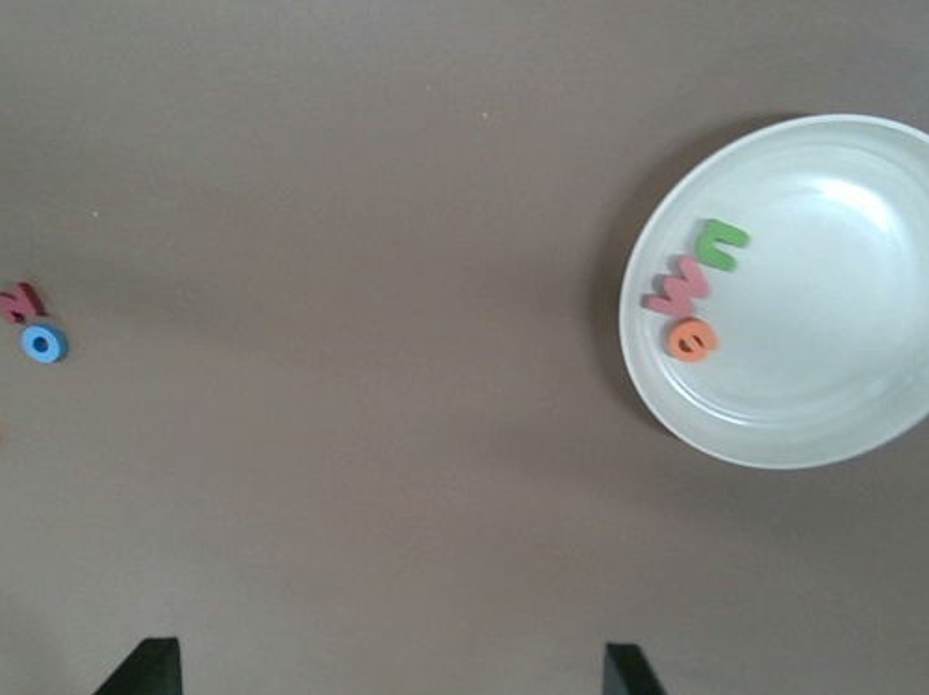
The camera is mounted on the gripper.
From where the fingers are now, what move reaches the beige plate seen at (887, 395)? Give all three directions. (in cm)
Approximately 27.0 cm right, 3.2 cm up and 25.3 cm forward.
